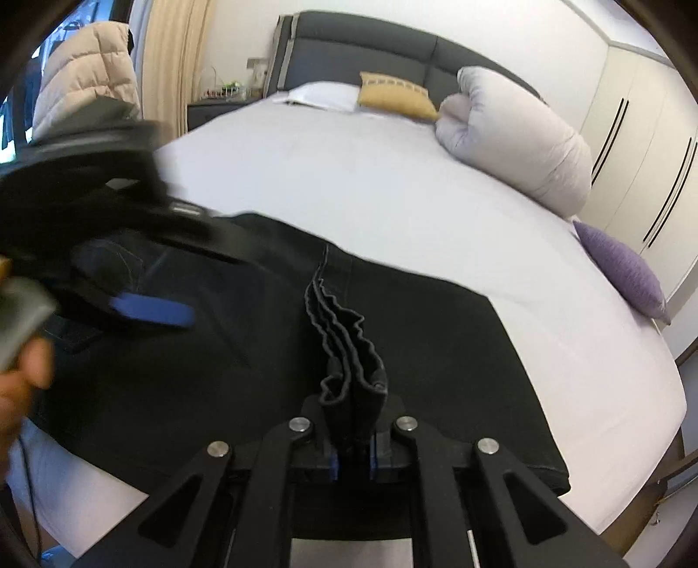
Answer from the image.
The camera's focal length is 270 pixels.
Which one is closer to the lens, pixel column 395, row 208 or pixel column 222, row 423, in this image?
Pixel column 222, row 423.
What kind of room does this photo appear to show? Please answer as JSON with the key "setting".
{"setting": "bedroom"}
What's the as-the-crow-flies distance from pixel column 246, row 418 to the white bed at column 349, row 175 in millimetres?
About 441 mm.
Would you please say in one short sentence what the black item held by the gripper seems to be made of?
It seems to be made of fabric.
Seen from the camera, which is farther off, pixel column 152, row 230 or pixel column 318, row 190?
Pixel column 318, row 190.
What's the distance from my viewpoint to the white bed at column 349, row 175 in millimetres?
About 457 mm.
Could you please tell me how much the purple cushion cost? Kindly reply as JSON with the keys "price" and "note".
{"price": null, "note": "The price can't be told from the photo."}
